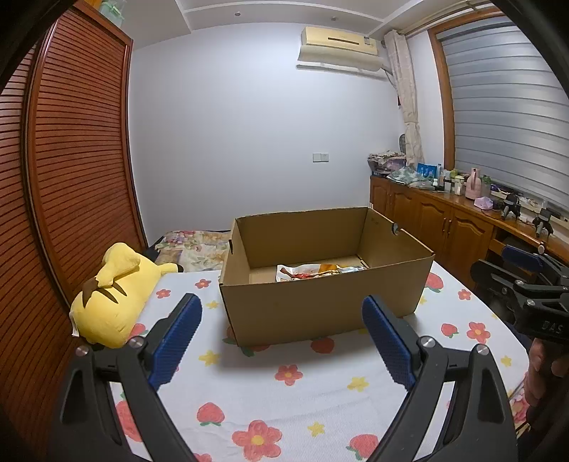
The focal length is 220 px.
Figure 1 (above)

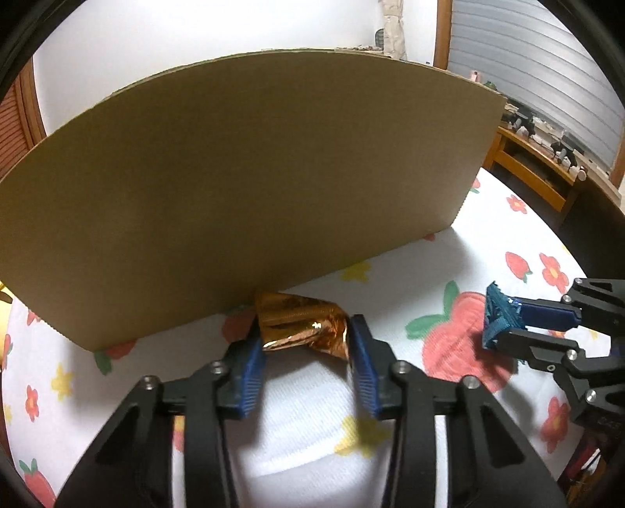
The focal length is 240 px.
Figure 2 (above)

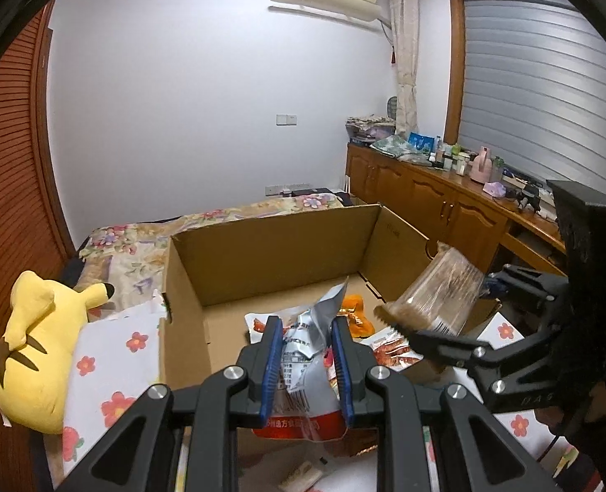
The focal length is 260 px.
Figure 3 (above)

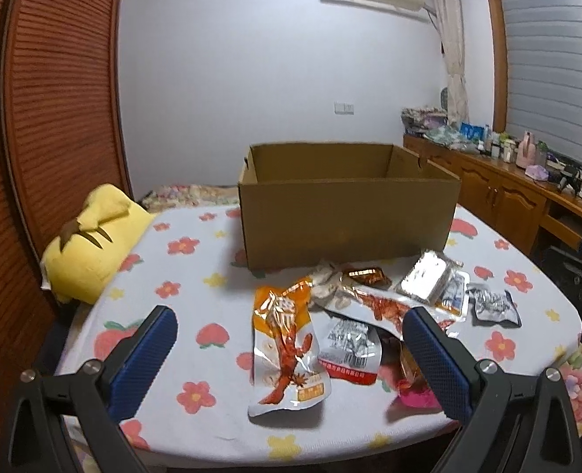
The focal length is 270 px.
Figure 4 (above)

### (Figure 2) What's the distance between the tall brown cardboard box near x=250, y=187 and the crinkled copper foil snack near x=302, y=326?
0.2 ft

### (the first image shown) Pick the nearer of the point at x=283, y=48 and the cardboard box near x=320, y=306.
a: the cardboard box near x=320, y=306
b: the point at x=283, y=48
a

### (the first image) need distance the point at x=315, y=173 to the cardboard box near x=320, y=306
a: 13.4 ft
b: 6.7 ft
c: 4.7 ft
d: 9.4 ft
b

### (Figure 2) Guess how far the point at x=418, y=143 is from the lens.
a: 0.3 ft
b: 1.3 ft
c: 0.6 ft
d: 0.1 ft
a

